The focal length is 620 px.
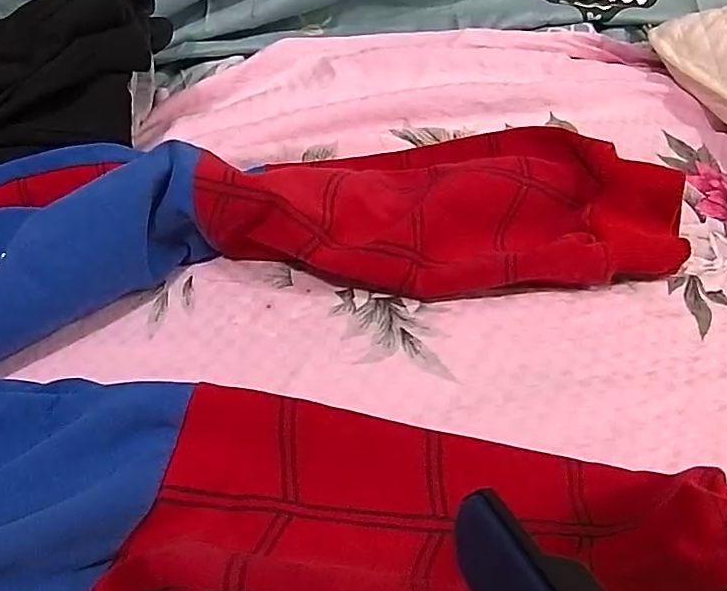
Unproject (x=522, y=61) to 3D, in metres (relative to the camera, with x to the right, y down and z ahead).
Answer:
(0.130, -0.176, 0.440)

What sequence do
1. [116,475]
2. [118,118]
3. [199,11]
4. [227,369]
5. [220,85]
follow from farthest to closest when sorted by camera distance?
[199,11], [220,85], [118,118], [227,369], [116,475]

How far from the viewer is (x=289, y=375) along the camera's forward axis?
241 millimetres

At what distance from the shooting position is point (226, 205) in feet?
0.85

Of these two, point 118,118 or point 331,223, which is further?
point 118,118

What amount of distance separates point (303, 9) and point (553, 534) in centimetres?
46.4

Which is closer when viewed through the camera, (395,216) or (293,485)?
(293,485)

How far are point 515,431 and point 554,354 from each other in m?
0.04

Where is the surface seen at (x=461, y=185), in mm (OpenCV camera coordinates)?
(47, -50, 280)

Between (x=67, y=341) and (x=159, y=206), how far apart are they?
7.6 cm

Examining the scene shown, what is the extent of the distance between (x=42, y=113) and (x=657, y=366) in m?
0.34

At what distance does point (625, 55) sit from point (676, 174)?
265 mm

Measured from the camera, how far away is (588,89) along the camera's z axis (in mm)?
425

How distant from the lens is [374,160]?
0.33m

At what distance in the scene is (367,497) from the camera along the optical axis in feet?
0.59

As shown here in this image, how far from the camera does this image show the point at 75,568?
150 mm

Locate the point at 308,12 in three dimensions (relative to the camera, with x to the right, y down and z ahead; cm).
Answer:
(-3.6, -24.5, 49.7)

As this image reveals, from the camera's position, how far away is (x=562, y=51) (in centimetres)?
46.4

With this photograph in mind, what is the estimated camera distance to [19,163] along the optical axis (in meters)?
0.30

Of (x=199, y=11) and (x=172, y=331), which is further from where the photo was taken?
(x=199, y=11)

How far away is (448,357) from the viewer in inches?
9.70

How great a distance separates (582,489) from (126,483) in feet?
0.46

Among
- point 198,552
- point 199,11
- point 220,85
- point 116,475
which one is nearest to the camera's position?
point 198,552
